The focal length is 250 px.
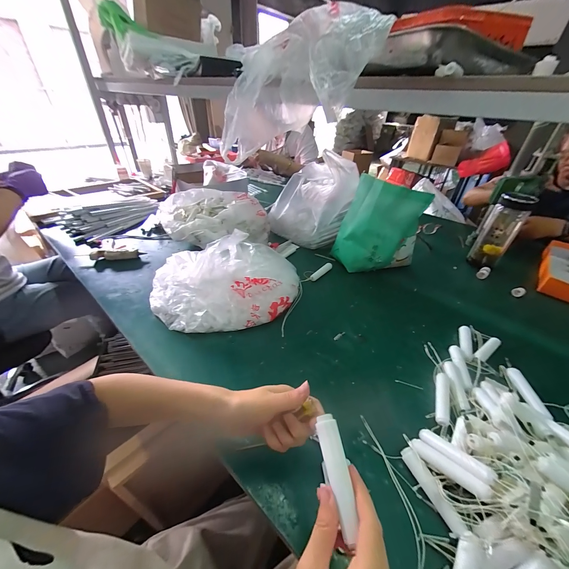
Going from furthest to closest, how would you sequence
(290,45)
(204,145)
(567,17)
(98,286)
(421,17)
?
(204,145) → (567,17) → (98,286) → (290,45) → (421,17)

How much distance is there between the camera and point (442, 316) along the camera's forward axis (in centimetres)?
58.0

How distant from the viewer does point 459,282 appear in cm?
69.8

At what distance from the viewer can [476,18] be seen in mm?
345

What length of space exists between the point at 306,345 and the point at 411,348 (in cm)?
20.9

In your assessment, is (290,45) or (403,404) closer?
(403,404)

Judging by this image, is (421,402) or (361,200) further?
(361,200)

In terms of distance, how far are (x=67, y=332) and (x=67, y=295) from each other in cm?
37.2

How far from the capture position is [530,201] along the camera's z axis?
619 mm

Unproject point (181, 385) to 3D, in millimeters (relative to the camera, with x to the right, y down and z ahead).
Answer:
(-134, 132, 324)

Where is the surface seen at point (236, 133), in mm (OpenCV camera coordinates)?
(-112, -352, 578)

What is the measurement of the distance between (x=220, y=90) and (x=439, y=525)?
3.242 feet

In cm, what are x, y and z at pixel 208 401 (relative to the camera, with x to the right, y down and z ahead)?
(-9.1, 13.9, 29.7)

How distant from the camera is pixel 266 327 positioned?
52.8 centimetres

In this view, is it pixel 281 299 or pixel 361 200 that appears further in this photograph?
pixel 361 200

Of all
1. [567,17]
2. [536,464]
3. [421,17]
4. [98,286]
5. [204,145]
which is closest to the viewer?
[536,464]

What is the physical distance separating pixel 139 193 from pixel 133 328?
0.925 m

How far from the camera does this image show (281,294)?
57.0 cm

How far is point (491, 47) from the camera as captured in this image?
1.206ft

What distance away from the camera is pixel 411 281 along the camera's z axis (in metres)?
0.687

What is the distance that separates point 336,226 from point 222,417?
2.270 feet

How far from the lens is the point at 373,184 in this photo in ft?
2.105

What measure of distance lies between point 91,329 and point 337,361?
4.711ft
